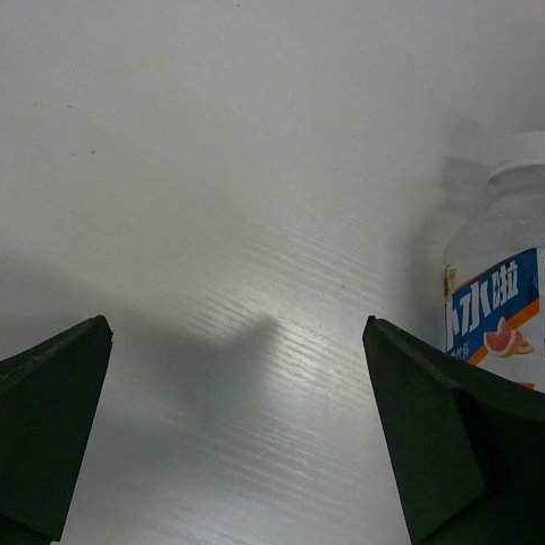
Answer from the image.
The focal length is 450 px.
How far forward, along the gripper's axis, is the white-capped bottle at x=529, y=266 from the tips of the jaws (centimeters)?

3

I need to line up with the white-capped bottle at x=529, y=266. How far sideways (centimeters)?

11 right

